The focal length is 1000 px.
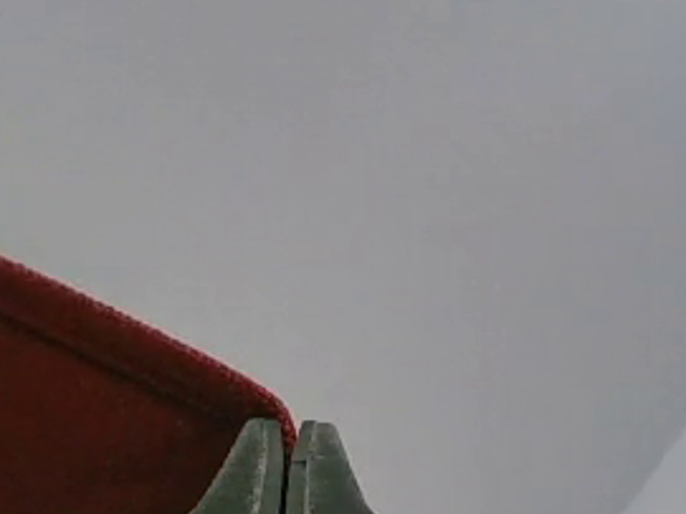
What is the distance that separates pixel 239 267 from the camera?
3.072ft

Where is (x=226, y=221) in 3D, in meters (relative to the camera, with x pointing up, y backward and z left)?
(0.032, -0.921, 0.108)

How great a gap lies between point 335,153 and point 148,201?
18.4 centimetres

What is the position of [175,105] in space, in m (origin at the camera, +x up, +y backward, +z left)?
(0.133, -0.884, 0.147)

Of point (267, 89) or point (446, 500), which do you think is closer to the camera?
point (267, 89)

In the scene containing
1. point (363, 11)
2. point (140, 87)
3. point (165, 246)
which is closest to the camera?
point (363, 11)

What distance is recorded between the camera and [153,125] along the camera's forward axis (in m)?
0.893

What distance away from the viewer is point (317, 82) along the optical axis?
33.70 inches

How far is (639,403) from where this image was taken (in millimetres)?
924

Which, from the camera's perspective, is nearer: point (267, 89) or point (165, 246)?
point (267, 89)

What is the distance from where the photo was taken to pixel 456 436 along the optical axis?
0.970m

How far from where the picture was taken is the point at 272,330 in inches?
37.71

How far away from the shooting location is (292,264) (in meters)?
0.928

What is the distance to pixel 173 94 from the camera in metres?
0.880

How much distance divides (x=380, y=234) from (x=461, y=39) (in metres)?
0.186

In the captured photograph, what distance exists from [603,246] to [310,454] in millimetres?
784

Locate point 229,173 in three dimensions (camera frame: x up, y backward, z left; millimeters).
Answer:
(74, -902, 103)

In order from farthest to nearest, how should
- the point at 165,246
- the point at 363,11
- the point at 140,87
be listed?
the point at 165,246 > the point at 140,87 > the point at 363,11

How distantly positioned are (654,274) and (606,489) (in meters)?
0.232

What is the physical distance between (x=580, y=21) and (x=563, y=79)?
0.157 ft

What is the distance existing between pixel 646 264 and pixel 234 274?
14.77 inches

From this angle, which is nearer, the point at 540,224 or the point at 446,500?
the point at 540,224

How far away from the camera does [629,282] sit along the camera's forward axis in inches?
34.70
